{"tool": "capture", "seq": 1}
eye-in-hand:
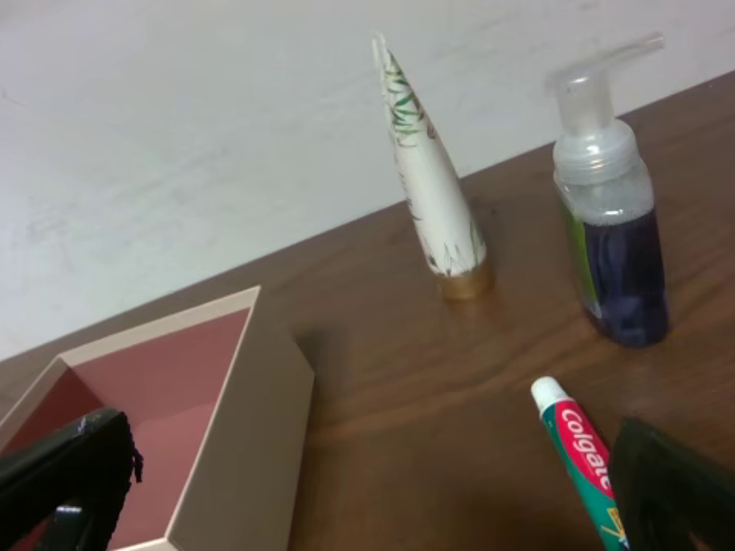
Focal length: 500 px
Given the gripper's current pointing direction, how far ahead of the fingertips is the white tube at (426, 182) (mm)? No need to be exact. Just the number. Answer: 278
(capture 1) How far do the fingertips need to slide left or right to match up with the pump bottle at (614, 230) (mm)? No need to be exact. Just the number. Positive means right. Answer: 130
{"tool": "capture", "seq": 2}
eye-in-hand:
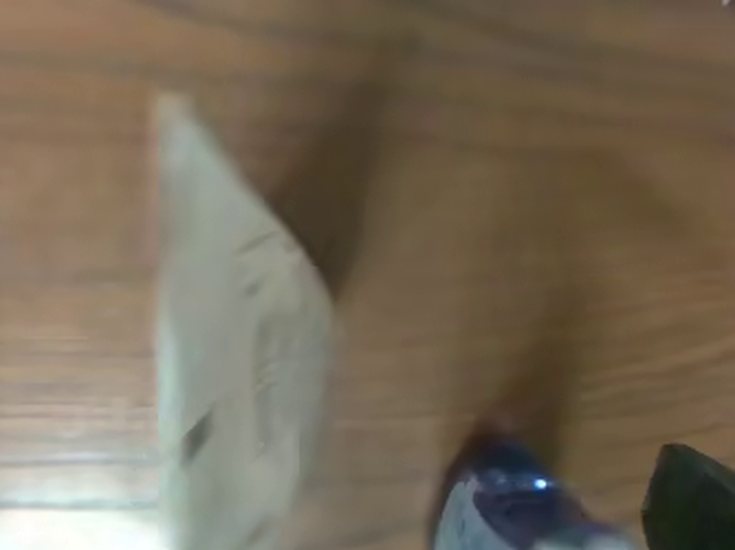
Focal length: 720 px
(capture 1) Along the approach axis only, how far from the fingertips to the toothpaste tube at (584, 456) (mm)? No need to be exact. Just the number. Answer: 107
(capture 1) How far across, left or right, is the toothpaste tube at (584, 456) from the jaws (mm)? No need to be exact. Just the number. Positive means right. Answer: 104
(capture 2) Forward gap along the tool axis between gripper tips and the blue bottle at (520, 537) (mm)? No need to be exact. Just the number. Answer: 75
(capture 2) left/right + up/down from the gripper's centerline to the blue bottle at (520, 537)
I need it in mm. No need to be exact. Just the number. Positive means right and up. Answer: 64, -89
